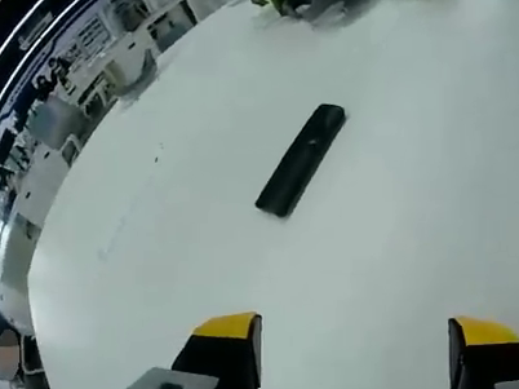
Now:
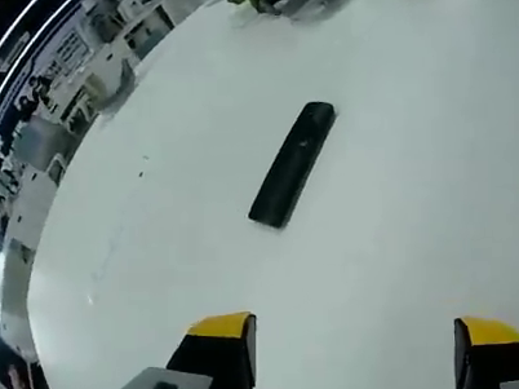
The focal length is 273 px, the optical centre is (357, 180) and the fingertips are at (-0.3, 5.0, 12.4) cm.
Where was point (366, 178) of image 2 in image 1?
[369, 178]
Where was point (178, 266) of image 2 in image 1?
[185, 252]
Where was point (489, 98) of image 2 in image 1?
[495, 110]
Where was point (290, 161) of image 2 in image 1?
[299, 158]
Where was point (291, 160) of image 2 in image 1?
[299, 157]
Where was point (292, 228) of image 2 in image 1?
[296, 219]
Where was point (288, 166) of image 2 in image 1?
[297, 161]
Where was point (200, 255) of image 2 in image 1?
[207, 241]
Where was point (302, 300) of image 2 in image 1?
[301, 290]
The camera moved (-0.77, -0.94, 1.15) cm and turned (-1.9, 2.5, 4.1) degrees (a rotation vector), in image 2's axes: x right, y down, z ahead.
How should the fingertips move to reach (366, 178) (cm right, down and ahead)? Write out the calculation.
Match in image 1: (369, 178)
Lens distortion: small
Without the rotation = (369, 178) rotated by (1.9, -2.5, -4.1) degrees = (357, 169)
Disparity in x = 357 - 366 = -9 px, too small to triangulate
Estimated depth ≈ 25.9 cm
Right of the camera = (x - centre x) · depth / focal length = (366 - 357) · 25.9 / 273 = 0.9 cm
Down from the camera = (y - centre y) · depth / focal length = (178 - 180) · 25.9 / 273 = -0.2 cm
From the fingertips = (right, down, depth) - fingertips = (0.9, -0.2, 25.9) - (-0.3, 5.0, 12.4) = (1.2, -5.2, 13.5) cm
Between the fingers? no
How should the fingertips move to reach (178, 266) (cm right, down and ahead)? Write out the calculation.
Match in image 1: (185, 252)
Lens distortion: too large to triangulate
Estimated depth ≈ 25.1 cm
Right of the camera ≈ -20.3 cm
Down from the camera ≈ 9.8 cm
From the fingertips = (right, down, depth) - fingertips = (-20.3, 9.8, 25.1) - (-0.3, 5.0, 12.4) = (-20.0, 4.8, 12.7) cm
Between the fingers? no
